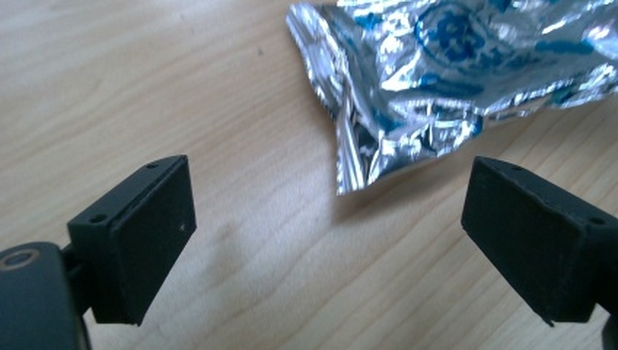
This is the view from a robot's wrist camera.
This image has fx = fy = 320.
**Question:** Estimate how far from the lens the spot at pixel (169, 73) is. No need to be exact.
**Answer:** Somewhere near 156 mm.

**Question:** The spot at pixel (99, 234) is how far from the camera? No need to be exact.
**Answer:** Maybe 62 mm.

**Question:** Is the spot at pixel (394, 177) more than 200 mm from where the picture was taken?
**Answer:** No.

**Question:** Note to self: check how much farther the spot at pixel (184, 45) is from the camera than the spot at pixel (155, 334). No need to be exact.
**Answer:** by 51 mm

**Question:** The spot at pixel (105, 86): how much farther than the spot at pixel (286, 225)? No need to be exact.
**Answer:** Roughly 24 mm farther from the camera.

